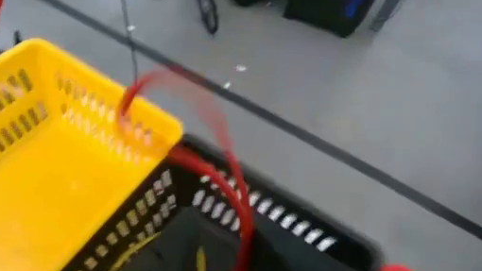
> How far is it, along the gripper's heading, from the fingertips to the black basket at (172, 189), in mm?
63 millimeters
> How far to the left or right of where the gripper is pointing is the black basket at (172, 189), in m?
left by 0.024 meters
